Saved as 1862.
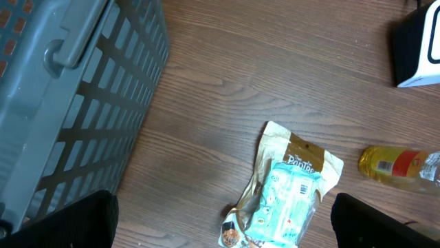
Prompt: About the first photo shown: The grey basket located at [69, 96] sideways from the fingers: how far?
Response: Relative to the jaws, the side-to-side position of the grey basket located at [69, 96] is 9.6 centimeters to the left.

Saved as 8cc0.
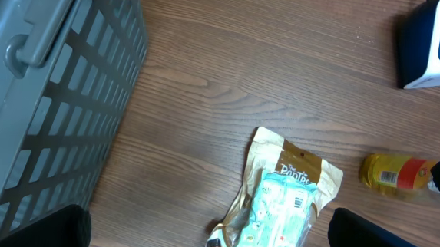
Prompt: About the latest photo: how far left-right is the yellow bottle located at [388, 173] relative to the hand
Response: The lateral shift required before the jaws line up with the yellow bottle located at [388, 173] is 25.3 centimeters to the right.

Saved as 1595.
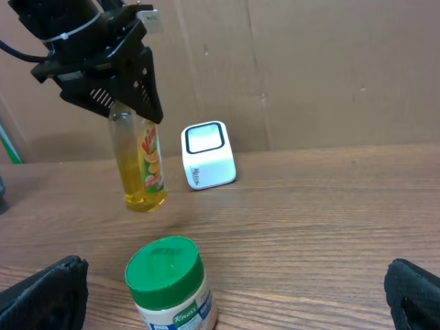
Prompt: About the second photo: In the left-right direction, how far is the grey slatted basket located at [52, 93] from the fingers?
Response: The lateral offset of the grey slatted basket located at [52, 93] from the gripper fingertips is 10.4 centimeters to the left.

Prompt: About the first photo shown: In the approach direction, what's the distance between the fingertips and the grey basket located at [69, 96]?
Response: The forward offset of the grey basket located at [69, 96] from the gripper's fingertips along the gripper's axis is 6.3 centimeters.

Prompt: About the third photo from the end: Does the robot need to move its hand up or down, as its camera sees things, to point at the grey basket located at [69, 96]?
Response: As shown by the wrist cam, the gripper reaches the grey basket located at [69, 96] in aim by moving up.

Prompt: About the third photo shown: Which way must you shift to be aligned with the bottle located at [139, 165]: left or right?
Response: Relative to the end effector, the bottle located at [139, 165] falls on the left.

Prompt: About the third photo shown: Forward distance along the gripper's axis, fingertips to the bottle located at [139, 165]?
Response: Measured along the approach axis, the fingertips are short of the bottle located at [139, 165] by 23.9 centimeters.

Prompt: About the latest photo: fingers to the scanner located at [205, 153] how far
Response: From the end effector fingertips to the scanner located at [205, 153] it is 44.9 centimeters.

